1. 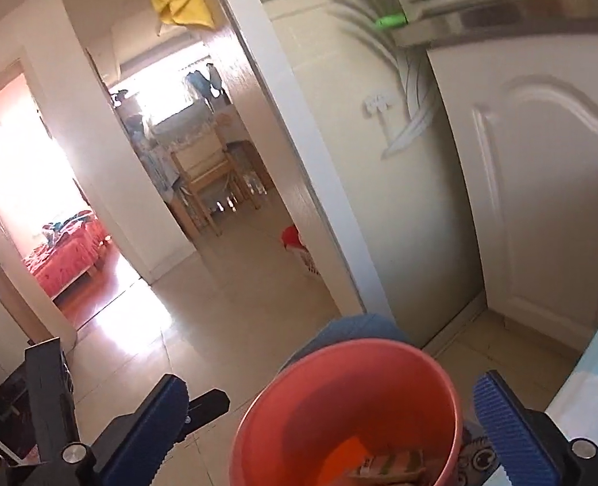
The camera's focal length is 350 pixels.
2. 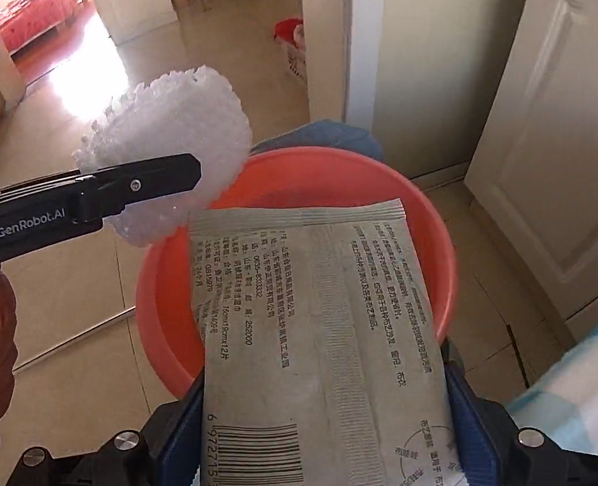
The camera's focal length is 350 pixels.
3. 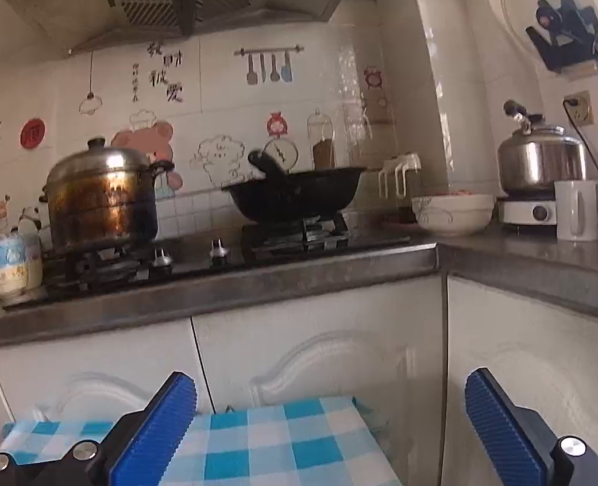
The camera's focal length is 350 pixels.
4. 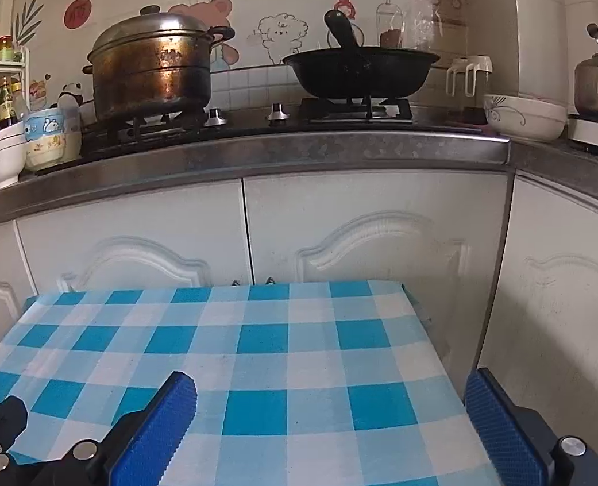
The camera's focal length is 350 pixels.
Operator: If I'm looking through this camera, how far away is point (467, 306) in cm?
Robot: Approximately 57.2 cm
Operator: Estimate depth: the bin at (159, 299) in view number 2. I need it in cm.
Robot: Approximately 22.9 cm
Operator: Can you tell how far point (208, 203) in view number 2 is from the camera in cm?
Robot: Approximately 19.4 cm
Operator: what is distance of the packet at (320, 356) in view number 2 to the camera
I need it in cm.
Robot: Approximately 10.5 cm
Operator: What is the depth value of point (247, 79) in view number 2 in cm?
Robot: Approximately 130.7 cm
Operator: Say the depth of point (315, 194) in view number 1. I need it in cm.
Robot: Approximately 58.3 cm
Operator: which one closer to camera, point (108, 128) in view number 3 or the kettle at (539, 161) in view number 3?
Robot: The kettle at (539, 161) in view number 3
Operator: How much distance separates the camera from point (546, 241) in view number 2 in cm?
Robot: Approximately 56.4 cm
